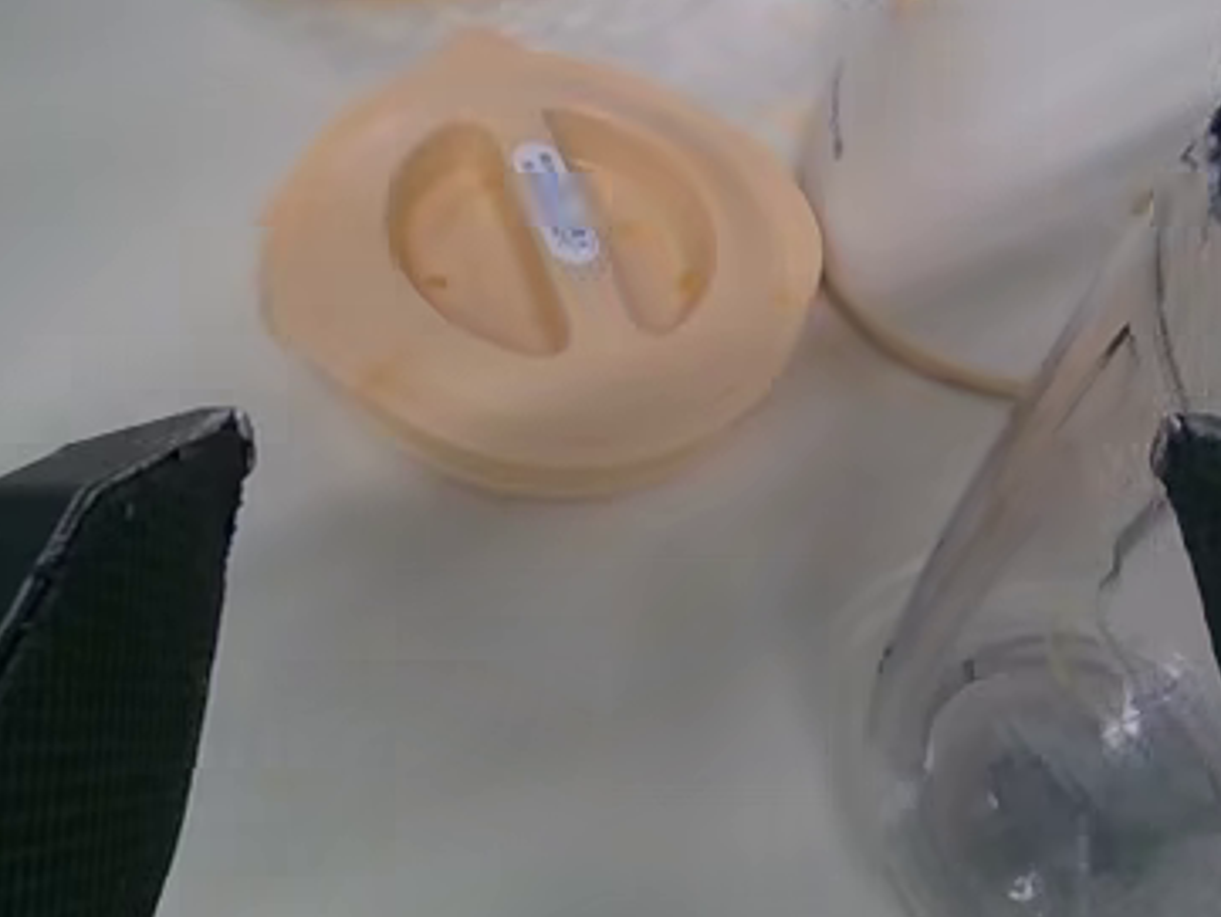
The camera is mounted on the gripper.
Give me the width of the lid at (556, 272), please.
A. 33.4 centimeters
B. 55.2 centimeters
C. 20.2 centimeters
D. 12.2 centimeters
D
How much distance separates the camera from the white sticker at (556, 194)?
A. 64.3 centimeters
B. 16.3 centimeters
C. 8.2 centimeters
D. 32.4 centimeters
D
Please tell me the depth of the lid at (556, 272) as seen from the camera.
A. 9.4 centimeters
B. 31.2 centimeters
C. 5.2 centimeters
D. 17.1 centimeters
B
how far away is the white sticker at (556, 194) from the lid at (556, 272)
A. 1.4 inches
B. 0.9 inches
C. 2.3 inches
B
